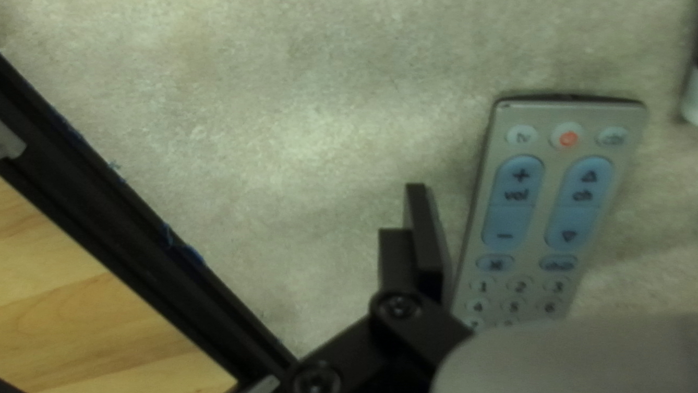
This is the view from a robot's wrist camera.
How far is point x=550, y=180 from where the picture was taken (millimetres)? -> Approximately 183 millimeters.
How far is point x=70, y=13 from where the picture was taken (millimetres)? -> Approximately 164 millimeters.
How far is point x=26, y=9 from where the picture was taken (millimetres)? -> Approximately 163 millimeters.
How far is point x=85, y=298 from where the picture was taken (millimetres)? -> Approximately 262 millimeters.
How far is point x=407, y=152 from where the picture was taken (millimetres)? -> Approximately 201 millimeters.
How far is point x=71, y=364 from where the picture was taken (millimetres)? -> Approximately 302 millimeters.
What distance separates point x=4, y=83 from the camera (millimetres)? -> Close to 175 millimeters.
